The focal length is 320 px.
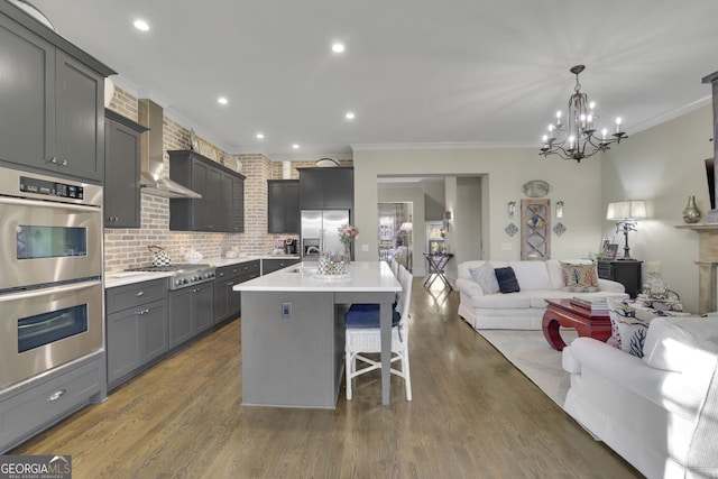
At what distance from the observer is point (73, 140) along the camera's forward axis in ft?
7.23

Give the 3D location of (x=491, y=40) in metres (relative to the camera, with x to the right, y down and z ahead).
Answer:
(1.15, -1.73, 2.74)

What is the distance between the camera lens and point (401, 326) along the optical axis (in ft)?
8.25

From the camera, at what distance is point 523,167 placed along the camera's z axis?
5.86 metres

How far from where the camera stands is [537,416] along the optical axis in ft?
7.38

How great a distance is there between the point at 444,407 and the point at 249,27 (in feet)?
11.0

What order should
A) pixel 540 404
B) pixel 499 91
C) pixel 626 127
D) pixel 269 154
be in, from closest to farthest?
pixel 540 404 < pixel 499 91 < pixel 626 127 < pixel 269 154

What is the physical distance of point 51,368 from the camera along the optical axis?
2016 mm

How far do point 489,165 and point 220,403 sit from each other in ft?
18.3

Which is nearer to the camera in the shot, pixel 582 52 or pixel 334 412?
pixel 334 412

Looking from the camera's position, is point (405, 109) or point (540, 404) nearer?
point (540, 404)

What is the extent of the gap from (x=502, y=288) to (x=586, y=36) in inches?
120

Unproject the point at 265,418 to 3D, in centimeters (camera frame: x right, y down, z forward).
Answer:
(-67, 127, 224)

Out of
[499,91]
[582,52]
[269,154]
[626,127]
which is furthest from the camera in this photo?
[269,154]

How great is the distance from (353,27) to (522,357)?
3523 millimetres

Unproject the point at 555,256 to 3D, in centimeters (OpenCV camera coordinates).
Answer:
(368, 31, 589)

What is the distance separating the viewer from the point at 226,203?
525 cm

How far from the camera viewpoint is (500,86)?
11.8 feet

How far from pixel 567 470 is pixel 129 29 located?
4.33 m

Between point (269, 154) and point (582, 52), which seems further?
point (269, 154)

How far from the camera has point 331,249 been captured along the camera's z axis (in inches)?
229

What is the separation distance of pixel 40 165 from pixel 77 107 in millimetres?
555

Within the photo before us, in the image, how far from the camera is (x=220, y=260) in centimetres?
498
